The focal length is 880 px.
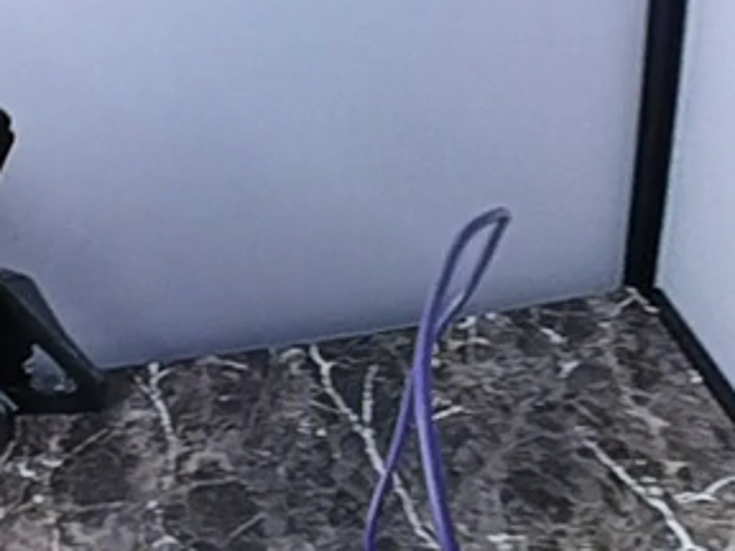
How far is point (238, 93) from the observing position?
0.77 meters

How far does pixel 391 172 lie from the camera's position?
33.21 inches

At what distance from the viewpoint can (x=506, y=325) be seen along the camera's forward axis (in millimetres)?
877

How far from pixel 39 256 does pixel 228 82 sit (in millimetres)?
261

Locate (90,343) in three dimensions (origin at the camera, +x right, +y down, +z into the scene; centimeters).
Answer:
(-29.3, 7.4, 89.6)

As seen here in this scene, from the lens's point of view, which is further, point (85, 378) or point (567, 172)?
point (567, 172)

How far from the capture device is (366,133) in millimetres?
817

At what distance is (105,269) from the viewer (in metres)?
0.85

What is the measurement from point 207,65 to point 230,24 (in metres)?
0.04

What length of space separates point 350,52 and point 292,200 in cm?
15.7

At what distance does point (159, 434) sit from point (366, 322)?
0.27 m

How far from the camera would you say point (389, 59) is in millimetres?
777

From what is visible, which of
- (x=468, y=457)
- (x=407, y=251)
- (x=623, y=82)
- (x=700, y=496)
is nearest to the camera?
(x=700, y=496)

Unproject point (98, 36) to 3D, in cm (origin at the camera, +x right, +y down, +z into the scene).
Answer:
(-23.8, -20.2, 71.9)

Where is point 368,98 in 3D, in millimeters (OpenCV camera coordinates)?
(0, -163, 796)

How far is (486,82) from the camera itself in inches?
31.79

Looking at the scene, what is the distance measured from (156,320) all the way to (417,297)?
275mm

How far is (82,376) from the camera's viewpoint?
35.6 centimetres

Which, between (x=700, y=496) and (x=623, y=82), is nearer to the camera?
(x=700, y=496)

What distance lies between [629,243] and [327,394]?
14.92 inches

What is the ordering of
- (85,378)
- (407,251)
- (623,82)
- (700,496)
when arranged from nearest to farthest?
1. (85,378)
2. (700,496)
3. (623,82)
4. (407,251)

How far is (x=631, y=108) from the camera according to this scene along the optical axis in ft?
2.79

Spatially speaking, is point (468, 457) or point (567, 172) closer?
point (468, 457)
